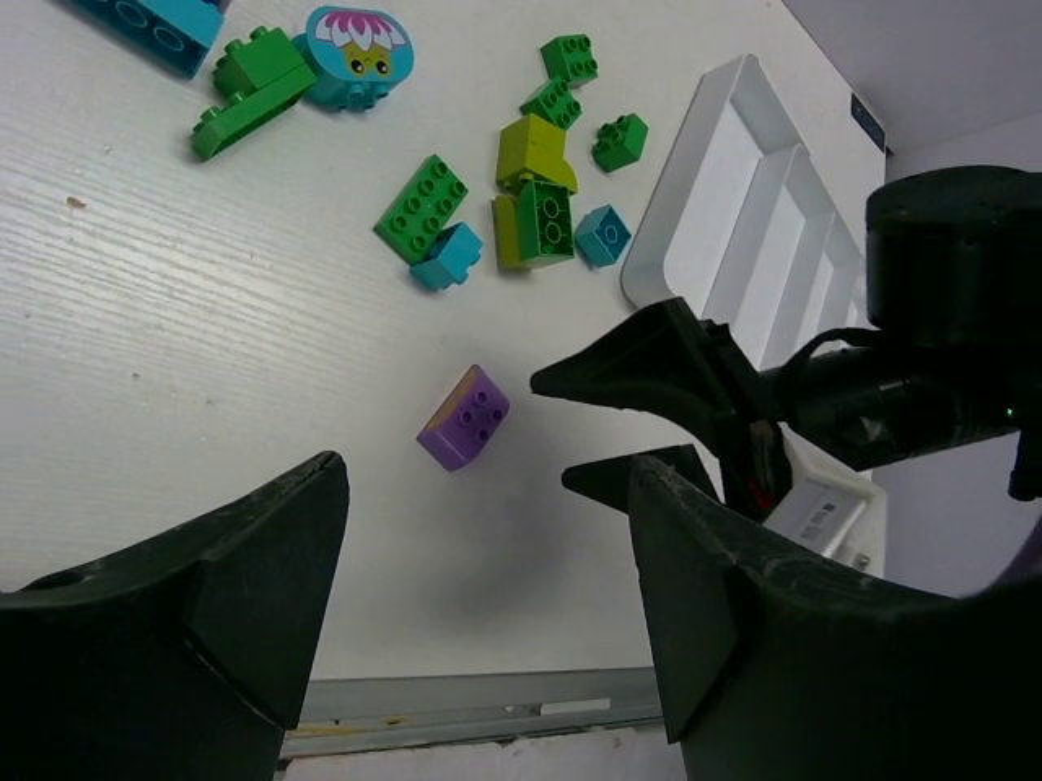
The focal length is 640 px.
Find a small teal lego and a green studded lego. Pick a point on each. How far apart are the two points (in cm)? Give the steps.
Small teal lego: pixel (603, 236), depth: about 46.6 cm
Green studded lego: pixel (621, 139), depth: about 47.1 cm
Difference across the image: about 7.5 cm
Depth difference = 47.1 - 46.6 = 0.5 cm
Total distance = sqrt(difference across the image^2 + depth difference^2) = sqrt(7.5^2 + 0.5^2) = 7.5 cm
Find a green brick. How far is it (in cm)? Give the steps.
Position in the image: (551, 101)
Edges: (537, 91), (571, 124)
Span in pixels = sqrt((571 - 537)^2 + (124 - 91)^2) = 47 px
True span: about 3.2 cm
Distance = focal length * true span / span in pixels = 640 * 3.2 / 47 = 43.6 cm
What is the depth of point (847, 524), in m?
0.210
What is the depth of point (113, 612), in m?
0.063
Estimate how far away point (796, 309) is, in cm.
65.0
